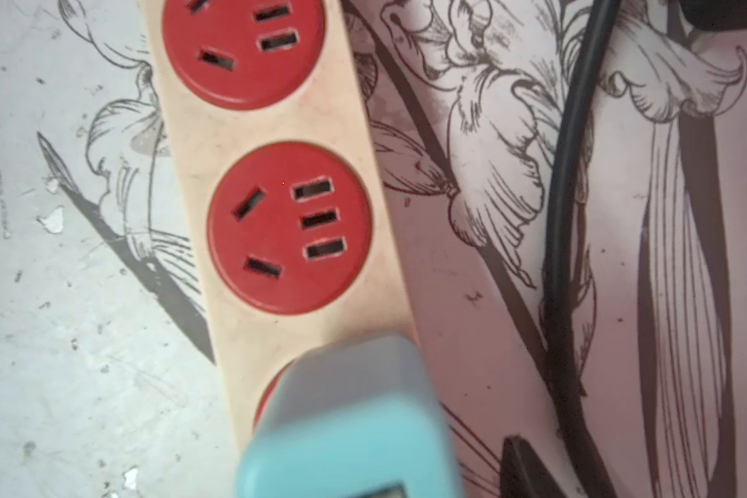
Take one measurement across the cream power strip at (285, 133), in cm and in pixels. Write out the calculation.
True span ≈ 4.5 cm
Endpoints: (173, 159), (366, 116)
Span in the image = √((366 − 173)² + (159 − 116)²) = 198 px
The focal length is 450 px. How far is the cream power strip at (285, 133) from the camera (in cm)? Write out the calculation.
Distance = focal length × true span / span in the image = 450 × 4.5 / 198 = 10.2 cm
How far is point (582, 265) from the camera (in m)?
0.133
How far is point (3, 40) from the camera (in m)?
0.133
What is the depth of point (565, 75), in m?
0.135
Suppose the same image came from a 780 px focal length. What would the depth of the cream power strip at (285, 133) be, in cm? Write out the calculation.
Distance = focal length × true span / span in the image = 780 × 4.5 / 198 = 17.7 cm
